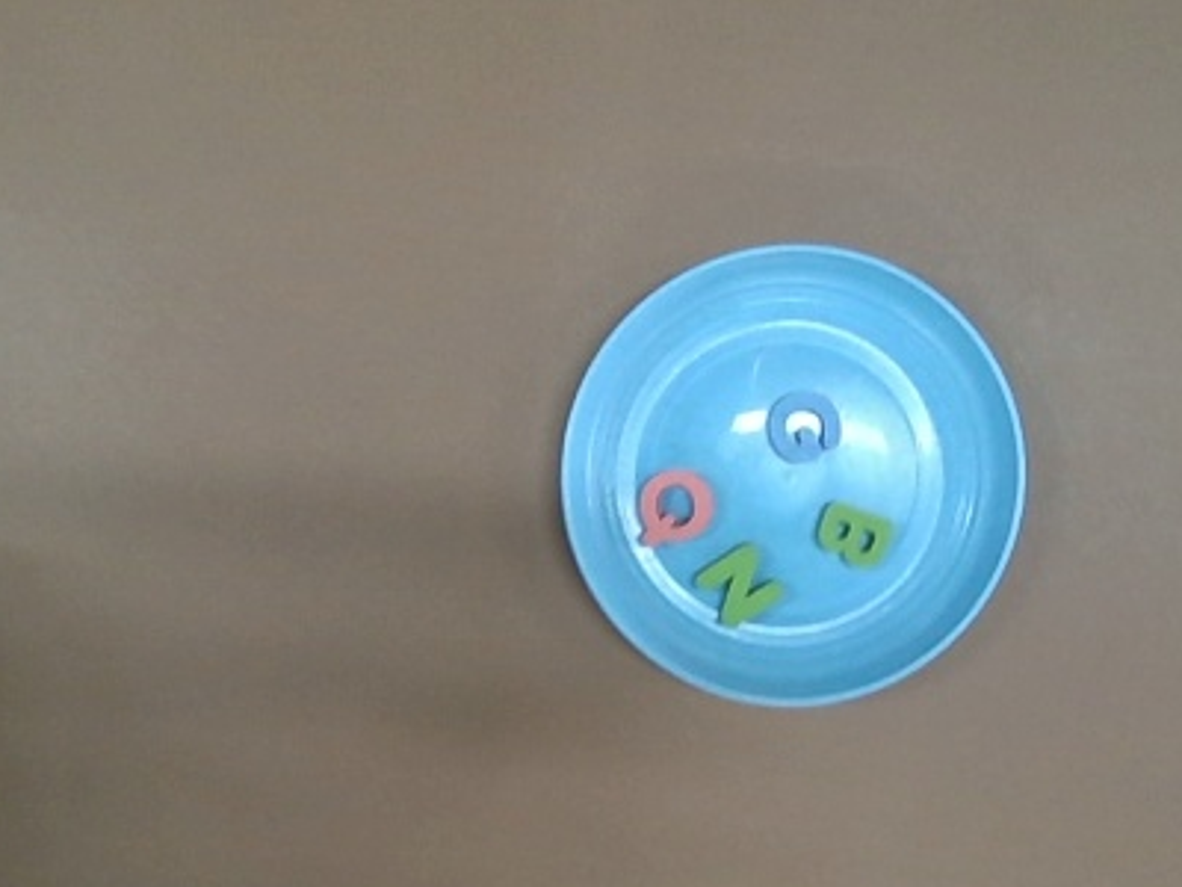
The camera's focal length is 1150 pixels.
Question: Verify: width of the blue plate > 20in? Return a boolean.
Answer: False

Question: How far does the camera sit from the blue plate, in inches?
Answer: About 20.0in

